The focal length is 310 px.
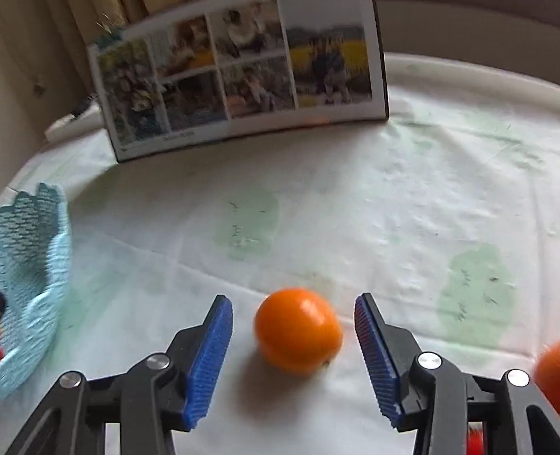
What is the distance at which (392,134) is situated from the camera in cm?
24.2

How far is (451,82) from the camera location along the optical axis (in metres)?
0.269

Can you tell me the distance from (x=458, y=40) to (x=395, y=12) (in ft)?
0.432

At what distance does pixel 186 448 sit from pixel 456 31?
2.226ft

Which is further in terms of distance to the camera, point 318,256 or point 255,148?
point 255,148

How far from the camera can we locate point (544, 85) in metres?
0.222

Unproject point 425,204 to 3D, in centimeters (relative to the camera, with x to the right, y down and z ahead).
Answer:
(9.5, -1.5, 18.8)

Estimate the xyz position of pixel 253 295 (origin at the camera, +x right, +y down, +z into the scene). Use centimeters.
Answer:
(-1.5, 3.9, 17.4)

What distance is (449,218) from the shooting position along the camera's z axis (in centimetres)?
17.7

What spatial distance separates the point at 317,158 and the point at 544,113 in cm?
25.6

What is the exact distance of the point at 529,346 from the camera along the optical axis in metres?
0.112

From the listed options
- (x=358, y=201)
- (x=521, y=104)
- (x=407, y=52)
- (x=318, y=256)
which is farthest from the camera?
(x=407, y=52)

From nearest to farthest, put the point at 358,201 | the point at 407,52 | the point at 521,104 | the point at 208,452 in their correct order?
the point at 208,452 < the point at 358,201 < the point at 521,104 < the point at 407,52

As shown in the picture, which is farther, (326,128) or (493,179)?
(326,128)

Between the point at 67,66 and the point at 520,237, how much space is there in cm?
102.5

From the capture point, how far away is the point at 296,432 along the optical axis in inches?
4.70

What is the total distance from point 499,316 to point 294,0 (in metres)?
0.275

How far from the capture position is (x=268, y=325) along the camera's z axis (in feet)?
0.373

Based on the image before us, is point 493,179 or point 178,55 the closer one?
point 493,179

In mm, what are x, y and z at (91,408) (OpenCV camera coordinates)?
(-48, 45, 57)

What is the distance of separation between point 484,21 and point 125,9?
0.769 metres

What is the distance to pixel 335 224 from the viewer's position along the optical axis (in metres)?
0.194

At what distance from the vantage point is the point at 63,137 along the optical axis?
0.435m
